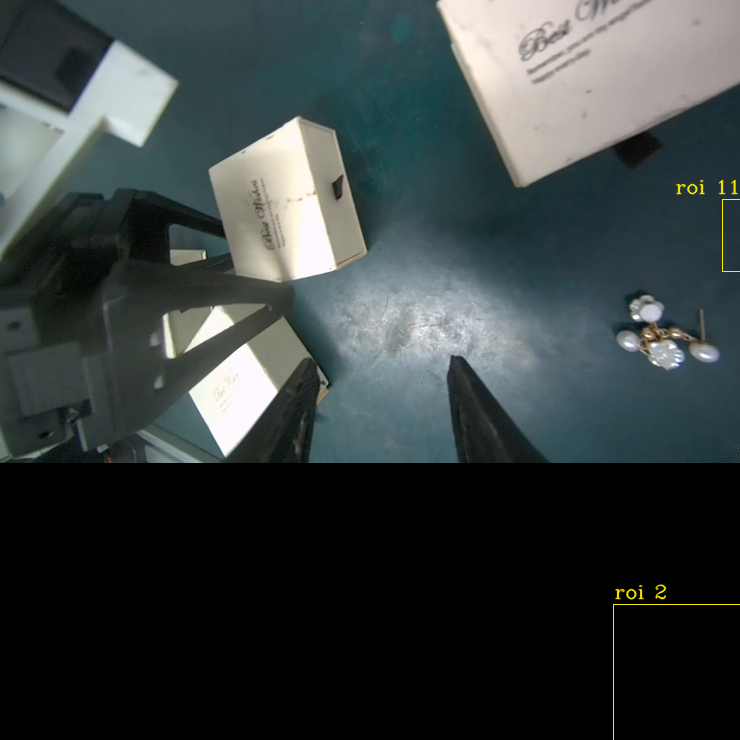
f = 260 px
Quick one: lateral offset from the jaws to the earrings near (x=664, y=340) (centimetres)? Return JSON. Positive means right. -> {"right_cm": 12.9}
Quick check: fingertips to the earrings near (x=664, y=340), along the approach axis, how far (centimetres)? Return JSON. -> {"value_cm": 2.0}
